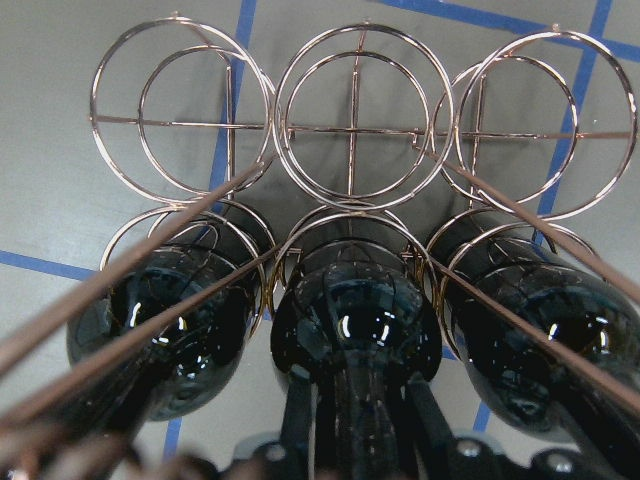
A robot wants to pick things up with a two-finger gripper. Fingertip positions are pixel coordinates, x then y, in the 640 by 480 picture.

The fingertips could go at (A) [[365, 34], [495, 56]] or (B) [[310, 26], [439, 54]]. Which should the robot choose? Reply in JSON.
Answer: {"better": "B", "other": "finger_hits_object"}

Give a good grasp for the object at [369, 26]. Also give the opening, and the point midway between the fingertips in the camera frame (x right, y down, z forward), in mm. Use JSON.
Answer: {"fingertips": [[371, 55], [381, 13]], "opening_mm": 28, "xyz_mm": [34, -136, 310]}

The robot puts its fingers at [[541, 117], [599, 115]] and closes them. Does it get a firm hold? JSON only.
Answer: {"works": true}

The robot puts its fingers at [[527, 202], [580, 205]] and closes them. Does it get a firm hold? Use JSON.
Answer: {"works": false, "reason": "misses"}

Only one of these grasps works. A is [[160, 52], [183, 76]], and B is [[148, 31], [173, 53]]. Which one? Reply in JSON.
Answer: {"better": "A", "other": "finger_hits_object"}

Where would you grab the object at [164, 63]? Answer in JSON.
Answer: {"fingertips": [[159, 48], [184, 79]]}

